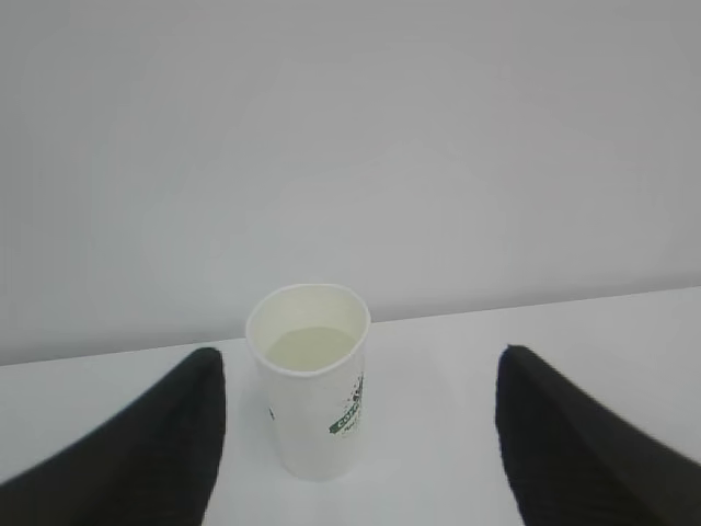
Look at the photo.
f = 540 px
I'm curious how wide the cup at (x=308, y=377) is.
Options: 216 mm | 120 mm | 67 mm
67 mm
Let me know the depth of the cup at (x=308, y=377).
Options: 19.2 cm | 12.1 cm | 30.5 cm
30.5 cm
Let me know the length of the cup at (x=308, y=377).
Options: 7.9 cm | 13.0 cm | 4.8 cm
13.0 cm
